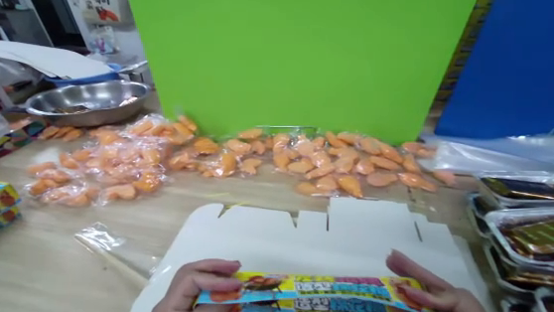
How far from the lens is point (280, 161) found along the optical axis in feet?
2.33

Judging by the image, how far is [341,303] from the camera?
279mm

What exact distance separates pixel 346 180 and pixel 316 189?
62mm

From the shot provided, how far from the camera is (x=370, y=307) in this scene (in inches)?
10.98

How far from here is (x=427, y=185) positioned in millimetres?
649

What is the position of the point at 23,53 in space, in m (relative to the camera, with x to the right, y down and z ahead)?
(-0.891, -0.478, 0.989)

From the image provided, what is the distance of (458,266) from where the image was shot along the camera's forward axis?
467 millimetres

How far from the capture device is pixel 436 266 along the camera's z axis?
1.509ft

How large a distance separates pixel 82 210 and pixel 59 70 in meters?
0.76

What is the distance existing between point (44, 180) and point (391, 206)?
70.2 cm

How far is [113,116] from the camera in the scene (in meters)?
0.85

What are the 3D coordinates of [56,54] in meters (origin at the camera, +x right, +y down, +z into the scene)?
(-0.802, -0.489, 1.035)

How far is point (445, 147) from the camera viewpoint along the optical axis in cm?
69.7

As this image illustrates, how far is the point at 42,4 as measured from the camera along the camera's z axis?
5.04m

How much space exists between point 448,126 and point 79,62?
4.106 feet

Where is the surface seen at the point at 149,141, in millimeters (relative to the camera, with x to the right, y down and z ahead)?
(-277, -42, 648)
